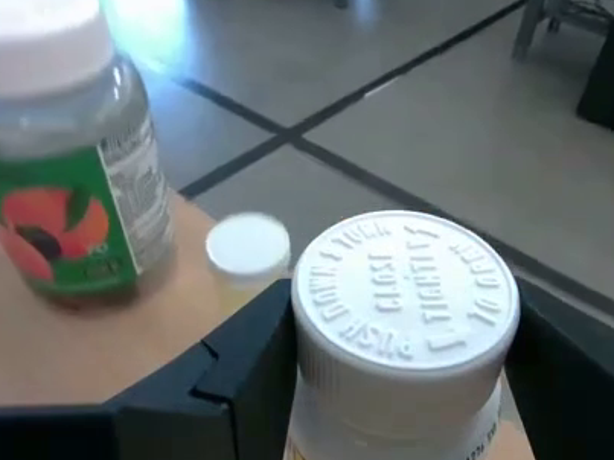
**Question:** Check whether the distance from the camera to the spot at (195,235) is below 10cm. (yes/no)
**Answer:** no

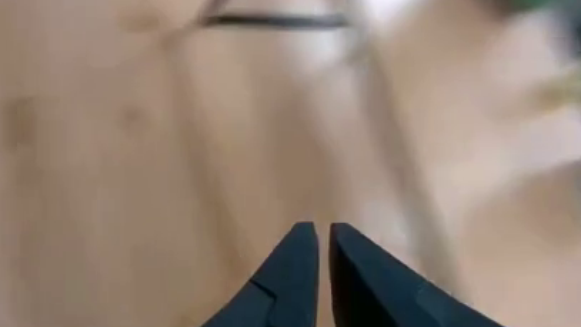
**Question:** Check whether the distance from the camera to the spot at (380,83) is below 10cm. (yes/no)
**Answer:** no

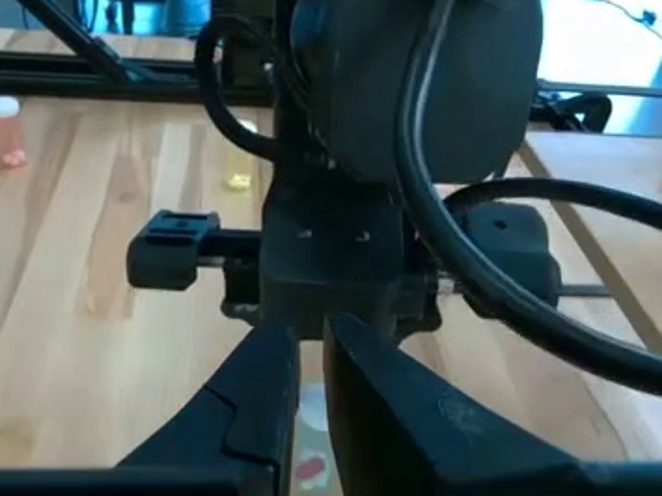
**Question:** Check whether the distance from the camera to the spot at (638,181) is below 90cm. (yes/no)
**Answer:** yes

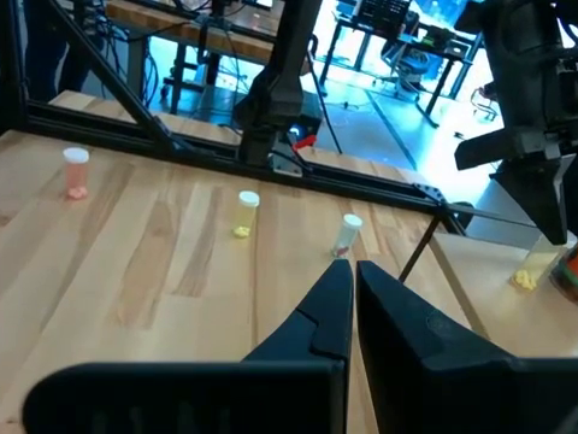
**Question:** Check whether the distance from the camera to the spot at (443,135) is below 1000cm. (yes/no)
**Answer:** yes

